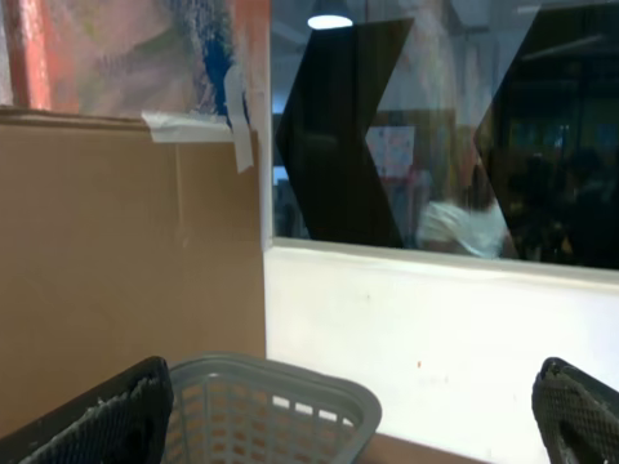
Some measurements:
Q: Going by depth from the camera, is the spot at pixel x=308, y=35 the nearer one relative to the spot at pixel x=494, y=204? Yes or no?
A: no
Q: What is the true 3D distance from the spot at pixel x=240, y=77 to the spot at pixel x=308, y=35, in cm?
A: 16.9 centimetres
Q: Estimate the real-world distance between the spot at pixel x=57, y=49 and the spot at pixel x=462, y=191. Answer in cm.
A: 62.7 centimetres
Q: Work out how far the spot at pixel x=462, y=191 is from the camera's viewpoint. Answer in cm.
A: 73.5 centimetres
